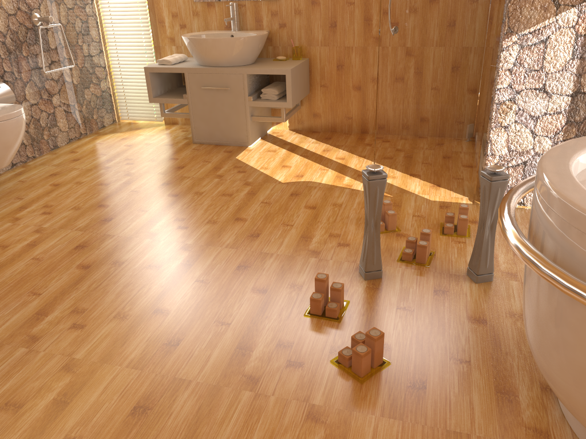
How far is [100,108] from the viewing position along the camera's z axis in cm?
431

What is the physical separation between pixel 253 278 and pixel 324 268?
31 cm

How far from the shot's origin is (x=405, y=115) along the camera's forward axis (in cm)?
329

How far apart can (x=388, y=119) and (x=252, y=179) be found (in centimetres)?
94

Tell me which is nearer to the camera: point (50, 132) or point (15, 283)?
point (15, 283)

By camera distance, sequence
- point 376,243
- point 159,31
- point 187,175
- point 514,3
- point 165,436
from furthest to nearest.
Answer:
point 159,31 → point 187,175 → point 514,3 → point 376,243 → point 165,436

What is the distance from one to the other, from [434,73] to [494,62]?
36.1 inches

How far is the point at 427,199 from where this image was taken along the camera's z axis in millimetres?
2811

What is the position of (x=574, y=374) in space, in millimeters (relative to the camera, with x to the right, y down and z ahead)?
(641, 353, 1154)

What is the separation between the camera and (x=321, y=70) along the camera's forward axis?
390 cm

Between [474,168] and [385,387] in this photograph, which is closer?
[385,387]

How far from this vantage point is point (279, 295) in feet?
6.61

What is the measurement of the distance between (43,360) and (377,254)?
1.28 metres

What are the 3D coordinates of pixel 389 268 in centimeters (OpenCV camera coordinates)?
(42, 21, 217)

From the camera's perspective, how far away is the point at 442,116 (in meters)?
3.50

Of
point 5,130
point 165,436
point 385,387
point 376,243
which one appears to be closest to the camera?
point 165,436

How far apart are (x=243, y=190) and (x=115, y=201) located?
74cm

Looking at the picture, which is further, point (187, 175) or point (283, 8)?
point (283, 8)

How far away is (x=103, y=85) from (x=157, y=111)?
0.49 m

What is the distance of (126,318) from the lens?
1.91 m

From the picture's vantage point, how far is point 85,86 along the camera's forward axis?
4.11 m

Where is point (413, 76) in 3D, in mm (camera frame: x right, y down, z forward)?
(762, -903, 3209)

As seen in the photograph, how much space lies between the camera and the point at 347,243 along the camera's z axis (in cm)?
238
